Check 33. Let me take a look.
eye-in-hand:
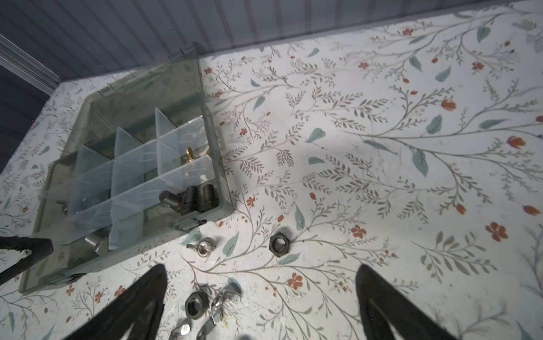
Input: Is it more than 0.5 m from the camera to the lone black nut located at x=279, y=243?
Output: No.
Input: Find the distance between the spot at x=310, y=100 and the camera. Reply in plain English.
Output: Roughly 0.313 m from the viewpoint.
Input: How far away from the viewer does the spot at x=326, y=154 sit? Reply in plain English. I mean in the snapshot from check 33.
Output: 0.269 m, roughly.
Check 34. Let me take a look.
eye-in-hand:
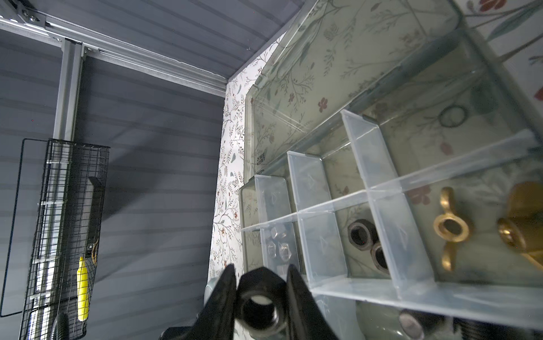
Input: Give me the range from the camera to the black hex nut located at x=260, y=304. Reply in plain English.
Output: I'd estimate 0.086 m.
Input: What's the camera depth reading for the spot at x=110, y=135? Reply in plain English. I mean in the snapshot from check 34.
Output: About 0.515 m from the camera.
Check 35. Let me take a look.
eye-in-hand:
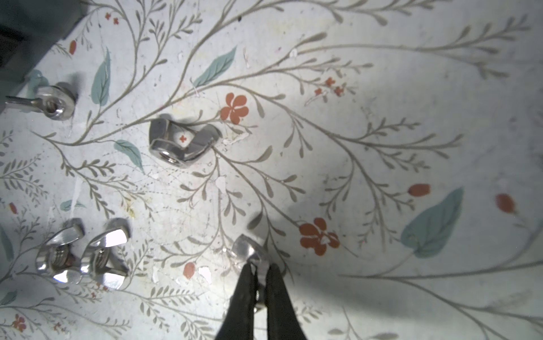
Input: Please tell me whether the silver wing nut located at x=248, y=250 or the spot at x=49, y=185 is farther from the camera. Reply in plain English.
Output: The spot at x=49, y=185 is the farther one.
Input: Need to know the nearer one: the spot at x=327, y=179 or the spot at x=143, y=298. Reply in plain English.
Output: I'd say the spot at x=327, y=179.
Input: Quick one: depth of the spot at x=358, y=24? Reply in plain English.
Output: Maybe 0.085 m.
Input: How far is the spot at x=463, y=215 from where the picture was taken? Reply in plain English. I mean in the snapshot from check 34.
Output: The camera is 0.129 m from the spot at x=463, y=215.
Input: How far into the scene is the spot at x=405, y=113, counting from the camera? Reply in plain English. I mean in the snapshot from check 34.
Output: It's 0.164 m away.
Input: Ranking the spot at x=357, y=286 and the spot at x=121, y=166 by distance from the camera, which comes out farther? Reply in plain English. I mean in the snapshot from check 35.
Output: The spot at x=121, y=166, by depth.
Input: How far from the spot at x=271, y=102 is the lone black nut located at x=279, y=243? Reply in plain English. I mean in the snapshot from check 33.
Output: Roughly 0.214 m.
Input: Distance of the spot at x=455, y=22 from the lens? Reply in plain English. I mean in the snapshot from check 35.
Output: Close to 0.077 m.
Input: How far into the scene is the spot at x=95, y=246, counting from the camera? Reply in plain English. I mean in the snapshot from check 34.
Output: Roughly 0.388 m.
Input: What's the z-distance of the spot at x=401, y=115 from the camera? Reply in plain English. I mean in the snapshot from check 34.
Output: It's roughly 0.167 m from the lens.
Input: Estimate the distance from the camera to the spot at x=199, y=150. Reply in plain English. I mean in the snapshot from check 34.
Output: It's roughly 0.632 m from the lens.
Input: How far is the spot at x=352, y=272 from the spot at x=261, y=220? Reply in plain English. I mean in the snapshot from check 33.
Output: I get 0.118 m.
